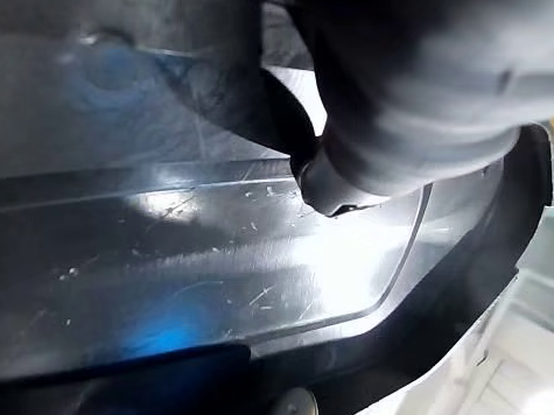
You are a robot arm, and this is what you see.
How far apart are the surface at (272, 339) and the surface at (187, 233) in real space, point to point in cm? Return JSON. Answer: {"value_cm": 6.8}
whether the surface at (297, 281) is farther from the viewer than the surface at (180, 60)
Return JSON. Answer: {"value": true}
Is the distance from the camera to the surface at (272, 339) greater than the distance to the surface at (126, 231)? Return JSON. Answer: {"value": true}
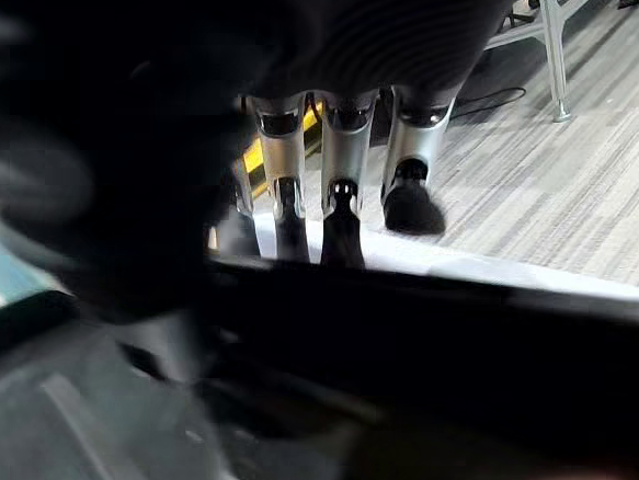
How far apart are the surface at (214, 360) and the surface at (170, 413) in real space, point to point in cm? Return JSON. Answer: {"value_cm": 7.8}
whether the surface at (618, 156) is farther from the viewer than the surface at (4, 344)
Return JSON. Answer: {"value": true}
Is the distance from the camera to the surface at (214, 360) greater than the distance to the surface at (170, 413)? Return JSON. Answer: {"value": false}
